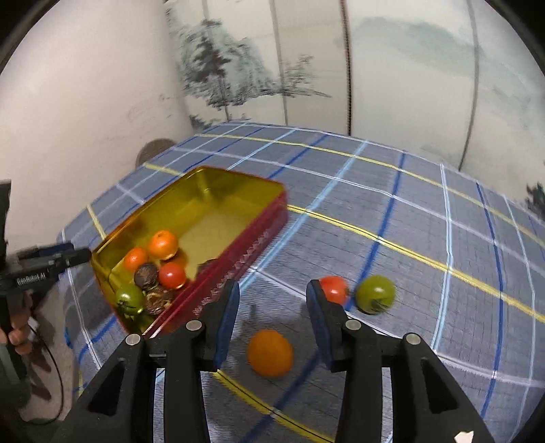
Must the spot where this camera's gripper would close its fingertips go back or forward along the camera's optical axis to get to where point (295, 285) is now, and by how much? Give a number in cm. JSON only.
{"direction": "forward", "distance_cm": 7.8}

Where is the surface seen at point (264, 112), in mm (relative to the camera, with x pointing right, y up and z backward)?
(-36, 741, -1160)

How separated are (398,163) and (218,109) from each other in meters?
1.405

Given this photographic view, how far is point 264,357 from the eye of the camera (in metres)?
0.127

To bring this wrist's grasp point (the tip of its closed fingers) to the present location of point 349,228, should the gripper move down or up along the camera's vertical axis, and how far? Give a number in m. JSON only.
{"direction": "up", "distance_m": 0.040}

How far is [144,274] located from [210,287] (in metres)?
0.095

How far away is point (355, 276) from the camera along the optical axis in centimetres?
20.4

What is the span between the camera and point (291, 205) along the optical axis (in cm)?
29.6

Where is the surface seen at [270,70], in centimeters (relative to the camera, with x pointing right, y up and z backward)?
(0.0, 91.5, -92.8)

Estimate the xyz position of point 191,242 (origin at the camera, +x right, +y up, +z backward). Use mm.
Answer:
(-107, -14, -269)

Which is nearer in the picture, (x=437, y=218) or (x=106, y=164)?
(x=437, y=218)

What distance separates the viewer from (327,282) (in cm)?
17.5

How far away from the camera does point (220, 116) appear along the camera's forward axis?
4.511ft

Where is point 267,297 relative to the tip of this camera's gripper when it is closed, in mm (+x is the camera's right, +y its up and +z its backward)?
(-4, -29, -72)

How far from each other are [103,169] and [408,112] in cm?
192.3

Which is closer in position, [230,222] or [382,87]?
[230,222]

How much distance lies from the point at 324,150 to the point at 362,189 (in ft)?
0.546

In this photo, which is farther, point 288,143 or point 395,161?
point 288,143

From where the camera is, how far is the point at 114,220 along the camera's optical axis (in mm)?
342

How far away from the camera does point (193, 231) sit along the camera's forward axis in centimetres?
28.2

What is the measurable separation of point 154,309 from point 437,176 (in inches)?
20.66

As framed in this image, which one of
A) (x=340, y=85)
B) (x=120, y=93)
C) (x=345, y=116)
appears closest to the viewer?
(x=340, y=85)

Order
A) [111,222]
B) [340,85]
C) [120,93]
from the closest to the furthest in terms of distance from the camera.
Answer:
[111,222], [340,85], [120,93]

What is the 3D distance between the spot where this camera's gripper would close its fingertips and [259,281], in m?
0.089

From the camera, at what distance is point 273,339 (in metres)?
0.137

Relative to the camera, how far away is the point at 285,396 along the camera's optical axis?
12.9 centimetres

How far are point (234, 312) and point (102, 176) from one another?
1774 mm
